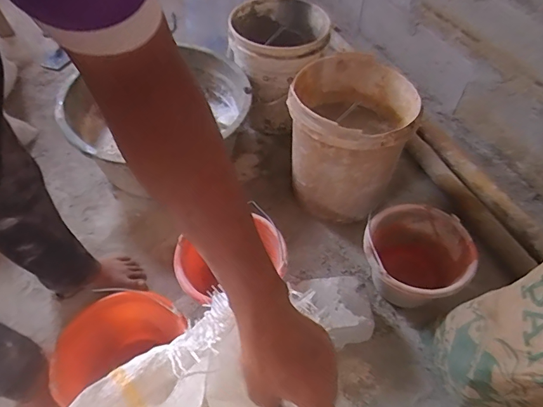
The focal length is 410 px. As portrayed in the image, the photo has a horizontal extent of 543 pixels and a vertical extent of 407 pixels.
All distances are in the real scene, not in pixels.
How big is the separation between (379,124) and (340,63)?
19.1 cm

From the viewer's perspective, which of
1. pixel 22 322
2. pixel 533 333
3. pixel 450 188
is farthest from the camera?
pixel 450 188

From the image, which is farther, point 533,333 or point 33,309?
point 33,309

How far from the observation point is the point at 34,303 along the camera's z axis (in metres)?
0.95

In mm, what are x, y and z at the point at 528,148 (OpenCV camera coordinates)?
(649, -138, 1029)

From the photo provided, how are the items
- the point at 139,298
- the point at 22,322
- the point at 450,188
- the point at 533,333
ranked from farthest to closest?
1. the point at 450,188
2. the point at 22,322
3. the point at 139,298
4. the point at 533,333

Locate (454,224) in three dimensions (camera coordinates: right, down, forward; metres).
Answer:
(0.397, 0.046, 0.886)

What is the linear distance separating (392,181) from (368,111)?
20.7 cm

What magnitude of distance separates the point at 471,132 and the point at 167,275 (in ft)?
3.06

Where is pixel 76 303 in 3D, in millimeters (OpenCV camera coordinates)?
(-458, 235, 964)

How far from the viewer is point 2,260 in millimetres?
1034

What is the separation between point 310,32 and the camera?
3.928 feet

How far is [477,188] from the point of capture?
1048 millimetres

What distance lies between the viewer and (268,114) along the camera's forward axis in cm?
123.3

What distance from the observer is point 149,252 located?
3.385ft

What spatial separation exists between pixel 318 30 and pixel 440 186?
0.56 metres

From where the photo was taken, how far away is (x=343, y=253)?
1036 millimetres

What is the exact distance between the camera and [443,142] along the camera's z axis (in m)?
1.15

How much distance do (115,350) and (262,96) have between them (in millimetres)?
773

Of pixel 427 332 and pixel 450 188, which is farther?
pixel 450 188

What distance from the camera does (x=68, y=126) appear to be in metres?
1.00

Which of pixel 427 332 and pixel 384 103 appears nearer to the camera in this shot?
pixel 427 332

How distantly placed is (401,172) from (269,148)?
0.41m
